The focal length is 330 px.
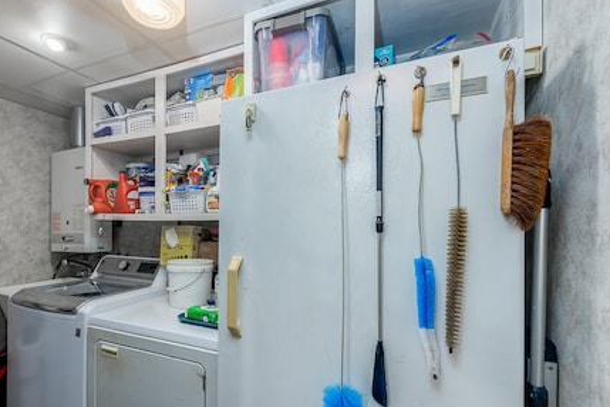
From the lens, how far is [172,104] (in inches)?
72.8

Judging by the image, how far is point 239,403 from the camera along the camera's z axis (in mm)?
1047

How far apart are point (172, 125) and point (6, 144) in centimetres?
140

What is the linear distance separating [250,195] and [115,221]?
182 cm

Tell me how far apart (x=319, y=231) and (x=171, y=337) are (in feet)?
2.43

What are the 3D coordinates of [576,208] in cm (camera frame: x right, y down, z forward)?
(59, 2, 85)

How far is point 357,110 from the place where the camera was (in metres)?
1.03

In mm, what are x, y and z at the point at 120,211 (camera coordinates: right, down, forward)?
(-1198, 53, 1950)

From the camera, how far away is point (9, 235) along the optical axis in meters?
2.06

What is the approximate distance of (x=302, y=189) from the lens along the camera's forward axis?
41.2 inches

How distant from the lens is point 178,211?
69.5 inches

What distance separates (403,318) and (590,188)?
1.60 ft

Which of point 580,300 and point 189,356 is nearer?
point 580,300

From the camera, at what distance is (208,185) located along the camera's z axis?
1.73m

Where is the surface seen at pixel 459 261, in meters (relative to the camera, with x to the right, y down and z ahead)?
(0.38, 0.15, 0.91)

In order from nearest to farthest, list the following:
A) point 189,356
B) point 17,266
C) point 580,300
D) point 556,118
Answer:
point 580,300
point 556,118
point 189,356
point 17,266

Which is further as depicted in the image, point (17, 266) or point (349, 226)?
point (17, 266)

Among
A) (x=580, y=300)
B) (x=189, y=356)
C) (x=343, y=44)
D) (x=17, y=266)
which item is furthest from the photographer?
(x=17, y=266)

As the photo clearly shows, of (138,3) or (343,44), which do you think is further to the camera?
(343,44)

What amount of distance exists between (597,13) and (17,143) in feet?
9.89

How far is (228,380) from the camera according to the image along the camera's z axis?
107 centimetres

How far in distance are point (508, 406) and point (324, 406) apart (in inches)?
17.6

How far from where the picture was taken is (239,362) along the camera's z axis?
41.8 inches
